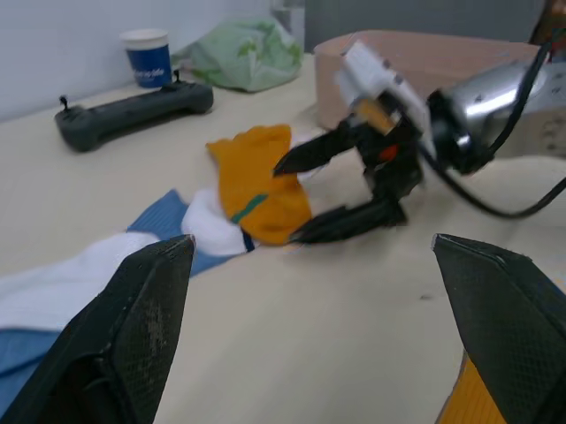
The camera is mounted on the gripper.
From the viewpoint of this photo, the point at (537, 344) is 0.06 meters away.
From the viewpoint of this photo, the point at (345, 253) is 0.27 meters away.
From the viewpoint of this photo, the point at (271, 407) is 0.18 meters away.
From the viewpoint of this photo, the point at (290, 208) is 0.30 meters away.
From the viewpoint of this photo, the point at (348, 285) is 0.25 meters away.
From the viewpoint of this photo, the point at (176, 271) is 0.08 meters away.
